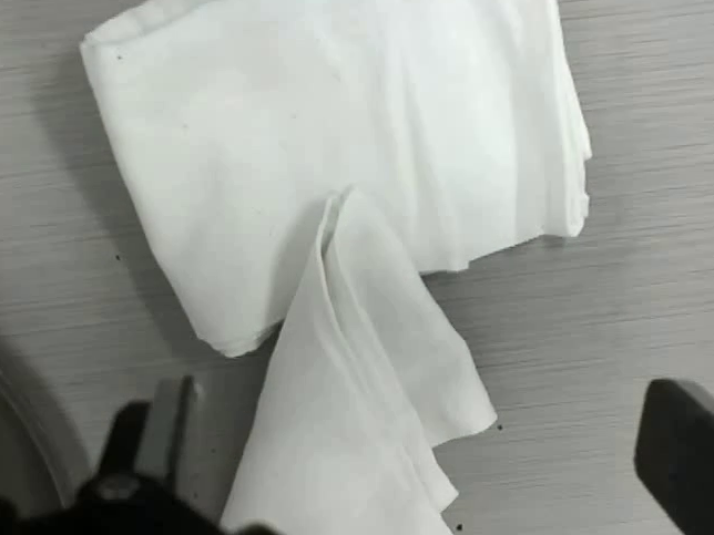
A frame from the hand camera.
camera range to the crumpled white cloth seen at column 339, row 434 = 358 millimeters
far object the surface at column 153, row 116 vs the surface at column 625, row 510 = The surface at column 625, row 510
the folded white cloth seen at column 250, row 126 camera distance = 338 millimeters
lens-to-surface at column 327, row 392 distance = 351 millimeters
